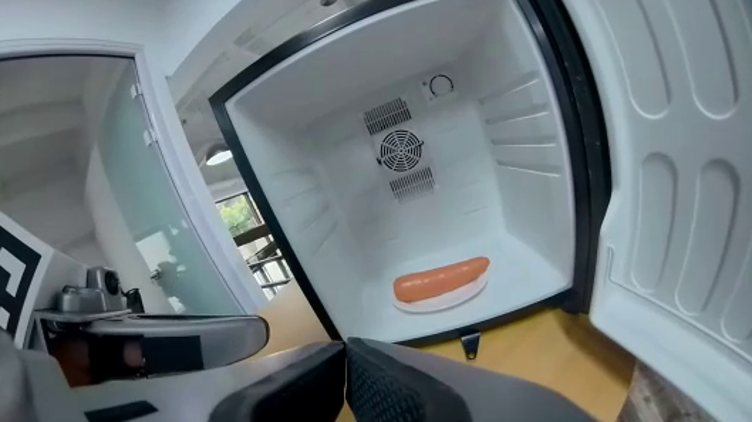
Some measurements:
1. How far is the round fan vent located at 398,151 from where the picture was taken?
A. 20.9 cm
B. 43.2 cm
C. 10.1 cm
B. 43.2 cm
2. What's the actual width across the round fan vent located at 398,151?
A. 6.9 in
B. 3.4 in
B. 3.4 in
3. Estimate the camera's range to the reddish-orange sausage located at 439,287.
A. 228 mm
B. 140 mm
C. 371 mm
C. 371 mm
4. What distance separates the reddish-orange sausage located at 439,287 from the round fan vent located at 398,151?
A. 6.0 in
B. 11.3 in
B. 11.3 in
